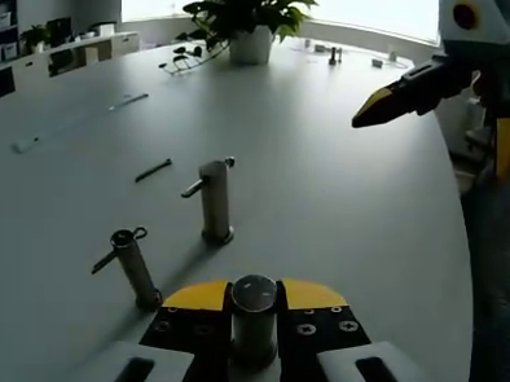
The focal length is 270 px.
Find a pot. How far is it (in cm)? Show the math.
Pixel: (250, 49)
Edge pixels: (229, 45), (271, 45)
Size in the image = 271 - 229 = 42 px
Real size ~ 13.0 cm
Depth = focal length * real size / size in the image = 270 * 13.0 / 42 = 83.6 cm
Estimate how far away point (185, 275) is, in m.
0.18
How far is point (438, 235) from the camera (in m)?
0.21
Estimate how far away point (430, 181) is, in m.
0.29
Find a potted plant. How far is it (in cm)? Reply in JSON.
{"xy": [247, 8], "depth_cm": 71.6}
